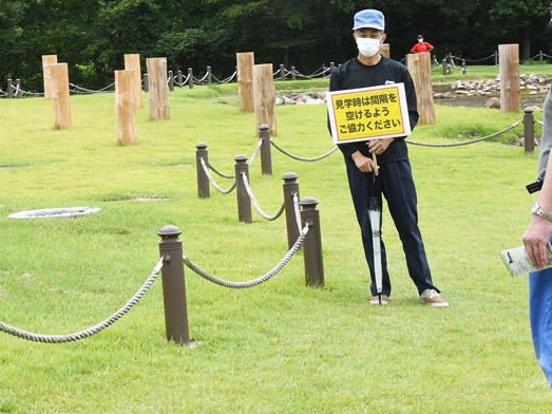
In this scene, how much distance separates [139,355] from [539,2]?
4423 centimetres

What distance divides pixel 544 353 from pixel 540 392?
1.43 metres

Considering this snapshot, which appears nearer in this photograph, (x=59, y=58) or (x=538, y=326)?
(x=538, y=326)

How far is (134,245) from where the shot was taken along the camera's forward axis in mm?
10016

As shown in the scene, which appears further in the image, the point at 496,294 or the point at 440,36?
the point at 440,36

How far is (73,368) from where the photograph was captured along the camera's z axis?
5.94m

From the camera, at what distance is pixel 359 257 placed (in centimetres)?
988

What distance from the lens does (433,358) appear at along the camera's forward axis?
6.38 m

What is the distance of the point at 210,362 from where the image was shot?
6165 mm

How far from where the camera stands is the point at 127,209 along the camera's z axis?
12.3 metres

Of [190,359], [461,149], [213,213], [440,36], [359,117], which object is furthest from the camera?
[440,36]

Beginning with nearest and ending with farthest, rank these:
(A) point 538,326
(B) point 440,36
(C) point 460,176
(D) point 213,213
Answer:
(A) point 538,326 → (D) point 213,213 → (C) point 460,176 → (B) point 440,36

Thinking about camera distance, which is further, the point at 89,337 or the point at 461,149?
the point at 461,149

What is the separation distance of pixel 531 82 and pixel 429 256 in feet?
75.8

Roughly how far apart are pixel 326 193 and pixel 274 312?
689cm

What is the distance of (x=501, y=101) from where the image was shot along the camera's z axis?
24308 mm

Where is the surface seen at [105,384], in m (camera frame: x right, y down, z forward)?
(-0.96, 1.00, 5.67)

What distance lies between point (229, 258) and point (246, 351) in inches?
117

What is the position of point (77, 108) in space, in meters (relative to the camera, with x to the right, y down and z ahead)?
(-5.56, -2.76, 28.01)

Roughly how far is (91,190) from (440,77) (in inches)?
1017

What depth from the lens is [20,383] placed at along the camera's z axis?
558 cm

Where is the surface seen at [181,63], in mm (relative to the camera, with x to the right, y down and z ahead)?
(-4999, -7526, 52814)

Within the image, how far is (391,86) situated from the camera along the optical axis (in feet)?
25.7
